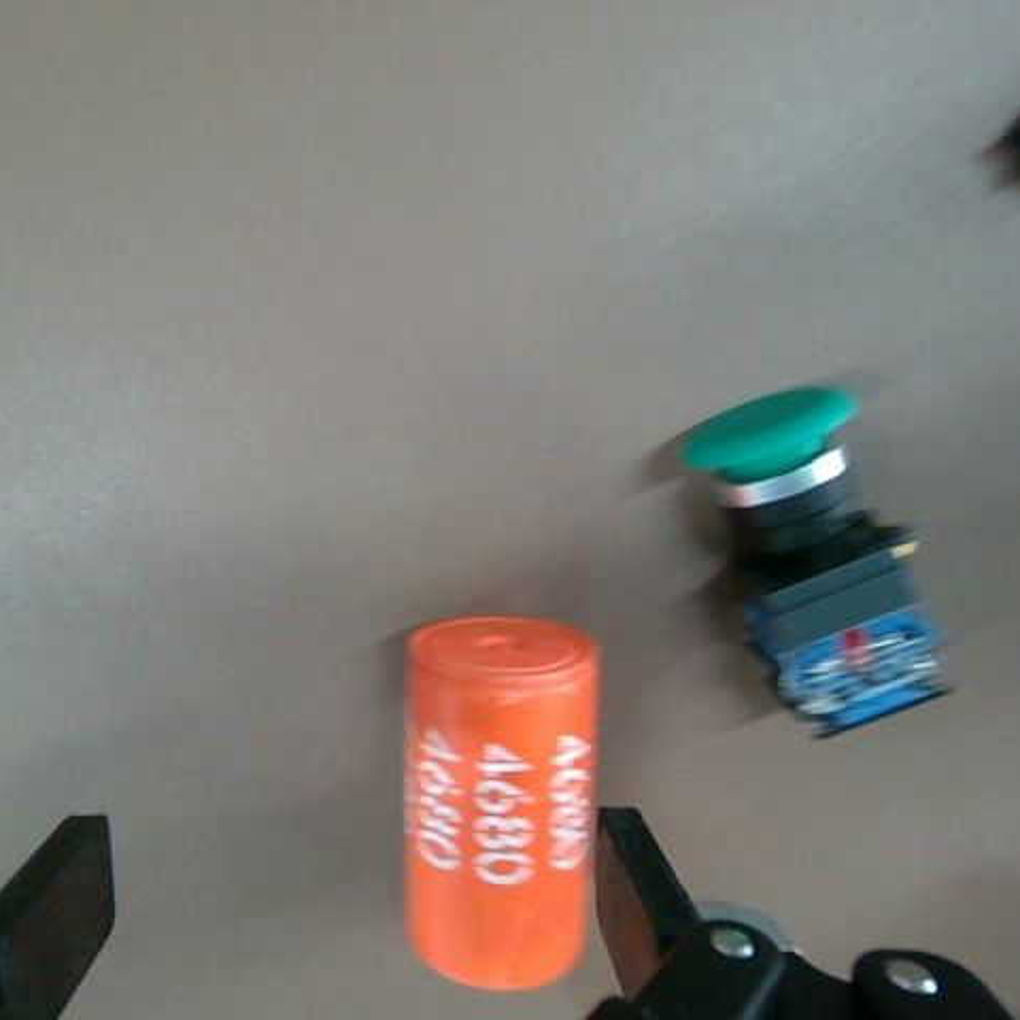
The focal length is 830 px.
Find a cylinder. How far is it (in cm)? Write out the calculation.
Position in the image: (502, 831)
Endpoints: (406, 803), (593, 803)
Apparent span = 593 - 406 = 187 px
Actual span ≈ 4.5 cm
Depth = focal length · actual span / apparent span = 830 · 4.5 / 187 = 20.0 cm
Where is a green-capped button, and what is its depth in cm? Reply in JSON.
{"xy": [806, 557], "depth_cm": 19.6}
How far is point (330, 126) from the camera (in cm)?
20.7
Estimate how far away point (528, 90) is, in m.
0.202
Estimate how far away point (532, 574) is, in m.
0.222
